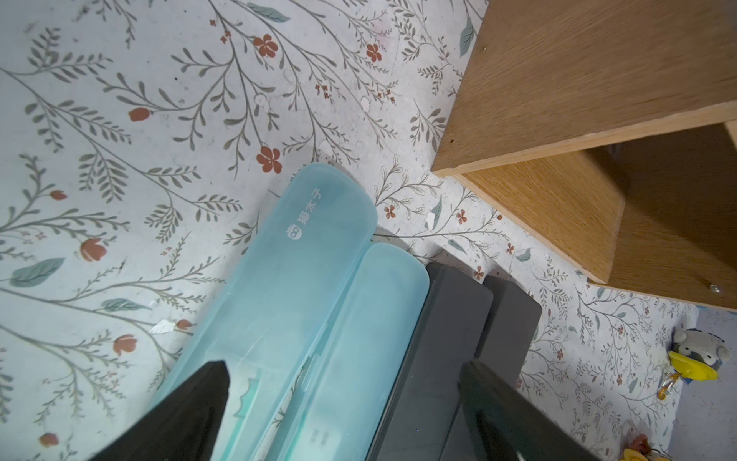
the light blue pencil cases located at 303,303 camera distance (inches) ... 7.7
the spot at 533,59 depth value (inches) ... 7.5
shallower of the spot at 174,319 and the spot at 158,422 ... spot at 158,422
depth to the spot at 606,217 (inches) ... 13.6
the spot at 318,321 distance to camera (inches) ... 7.9
